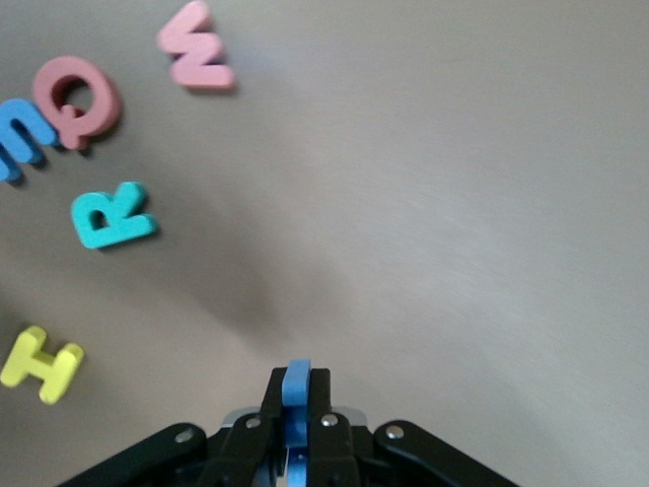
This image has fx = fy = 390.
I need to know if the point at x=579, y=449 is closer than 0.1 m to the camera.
no
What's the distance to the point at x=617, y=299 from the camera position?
approx. 0.214 m
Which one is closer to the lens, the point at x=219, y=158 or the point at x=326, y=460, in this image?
the point at x=326, y=460
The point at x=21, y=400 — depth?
approx. 0.207 m
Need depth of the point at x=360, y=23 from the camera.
approx. 0.179 m
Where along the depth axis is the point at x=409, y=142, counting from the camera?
approx. 0.191 m
